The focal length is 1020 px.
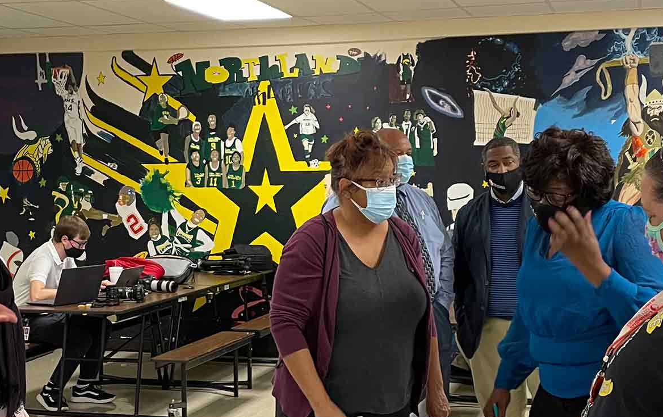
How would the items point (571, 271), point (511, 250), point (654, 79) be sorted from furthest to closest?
point (654, 79), point (511, 250), point (571, 271)

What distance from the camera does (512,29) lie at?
8326mm

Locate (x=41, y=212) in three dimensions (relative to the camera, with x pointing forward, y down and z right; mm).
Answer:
(9258, 40, -2682)

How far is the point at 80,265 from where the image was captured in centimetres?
856

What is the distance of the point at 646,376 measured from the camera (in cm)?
175

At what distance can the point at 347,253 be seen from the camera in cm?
311

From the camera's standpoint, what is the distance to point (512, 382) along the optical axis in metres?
3.14

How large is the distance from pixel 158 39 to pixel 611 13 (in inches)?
151

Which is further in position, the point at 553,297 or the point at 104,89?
the point at 104,89

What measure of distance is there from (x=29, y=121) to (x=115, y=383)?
284 cm

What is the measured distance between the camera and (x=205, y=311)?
8745mm

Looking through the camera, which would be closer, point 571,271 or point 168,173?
point 571,271

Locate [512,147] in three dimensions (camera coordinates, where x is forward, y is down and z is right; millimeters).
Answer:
(4861, -287, 851)

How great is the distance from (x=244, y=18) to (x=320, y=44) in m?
0.81

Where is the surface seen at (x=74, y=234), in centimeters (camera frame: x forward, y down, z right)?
(705, 18, -181)

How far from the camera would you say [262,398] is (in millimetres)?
7244

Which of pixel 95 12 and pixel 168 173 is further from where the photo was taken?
pixel 168 173

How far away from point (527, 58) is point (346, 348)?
5707 millimetres

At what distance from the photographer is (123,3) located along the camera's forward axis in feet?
23.9

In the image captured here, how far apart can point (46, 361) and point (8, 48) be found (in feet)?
9.59

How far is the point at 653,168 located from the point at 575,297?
95 centimetres

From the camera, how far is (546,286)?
2859mm

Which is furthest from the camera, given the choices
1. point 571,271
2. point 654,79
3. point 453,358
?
point 654,79
